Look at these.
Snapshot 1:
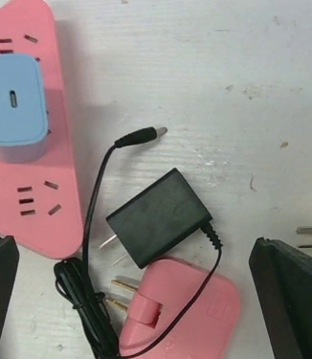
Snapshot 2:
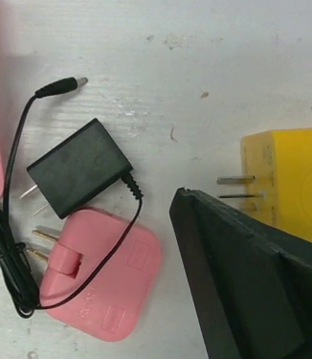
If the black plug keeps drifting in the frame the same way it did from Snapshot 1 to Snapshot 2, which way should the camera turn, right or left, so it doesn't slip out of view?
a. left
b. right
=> a
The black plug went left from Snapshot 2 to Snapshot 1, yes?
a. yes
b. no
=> b
